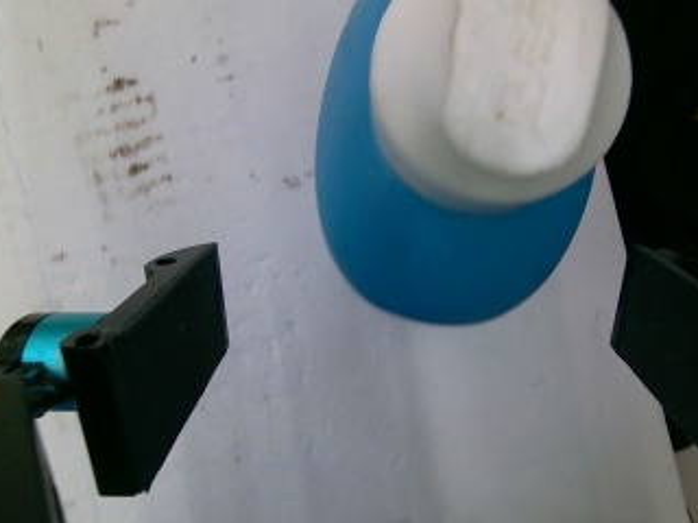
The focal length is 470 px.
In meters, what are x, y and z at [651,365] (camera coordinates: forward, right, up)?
(0.090, 0.060, -0.021)

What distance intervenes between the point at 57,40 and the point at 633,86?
344 millimetres

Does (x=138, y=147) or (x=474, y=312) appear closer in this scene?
(x=474, y=312)

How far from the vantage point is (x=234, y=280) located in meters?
0.245

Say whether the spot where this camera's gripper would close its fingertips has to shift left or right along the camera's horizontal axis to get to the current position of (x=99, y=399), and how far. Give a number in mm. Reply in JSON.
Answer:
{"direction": "left", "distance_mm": 54}

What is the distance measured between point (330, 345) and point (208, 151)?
0.387 feet

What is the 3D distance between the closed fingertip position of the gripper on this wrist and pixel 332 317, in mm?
134

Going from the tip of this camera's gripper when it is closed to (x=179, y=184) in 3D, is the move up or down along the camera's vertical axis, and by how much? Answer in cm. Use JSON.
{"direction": "up", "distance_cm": 4.6}

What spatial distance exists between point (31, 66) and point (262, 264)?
159 mm

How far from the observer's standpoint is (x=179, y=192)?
0.810 ft

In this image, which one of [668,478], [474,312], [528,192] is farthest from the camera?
[668,478]

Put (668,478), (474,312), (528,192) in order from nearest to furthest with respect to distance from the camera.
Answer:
(528,192) → (474,312) → (668,478)

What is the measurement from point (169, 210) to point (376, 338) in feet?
0.410

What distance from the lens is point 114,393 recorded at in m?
0.071

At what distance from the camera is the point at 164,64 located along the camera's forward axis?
25.0 cm

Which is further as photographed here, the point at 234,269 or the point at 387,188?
the point at 234,269

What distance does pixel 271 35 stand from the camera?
0.248 meters

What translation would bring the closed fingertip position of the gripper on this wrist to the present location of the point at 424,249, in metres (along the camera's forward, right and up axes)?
(-0.036, -0.005, 0.008)

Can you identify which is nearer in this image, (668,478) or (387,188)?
(387,188)

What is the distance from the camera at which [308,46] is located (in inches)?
9.73

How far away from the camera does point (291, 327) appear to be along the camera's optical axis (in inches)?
9.55

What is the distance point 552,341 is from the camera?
23.8 centimetres

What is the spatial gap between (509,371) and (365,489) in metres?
0.094

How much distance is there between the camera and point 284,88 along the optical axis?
24.7cm

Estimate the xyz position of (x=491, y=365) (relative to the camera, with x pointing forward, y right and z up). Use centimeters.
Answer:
(23.8, 7.3, -5.3)

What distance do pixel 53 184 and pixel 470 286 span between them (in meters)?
0.246

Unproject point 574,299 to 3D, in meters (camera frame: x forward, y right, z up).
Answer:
(0.238, 0.117, -0.020)
